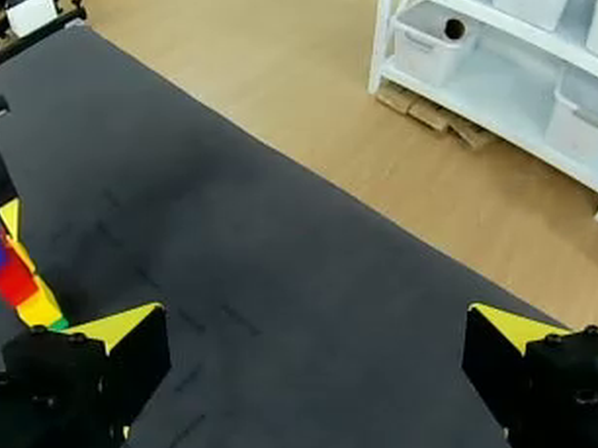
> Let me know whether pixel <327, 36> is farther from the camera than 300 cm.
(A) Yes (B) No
B
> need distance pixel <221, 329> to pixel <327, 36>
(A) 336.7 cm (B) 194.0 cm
B
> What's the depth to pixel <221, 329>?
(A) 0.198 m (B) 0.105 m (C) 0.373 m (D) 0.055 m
C
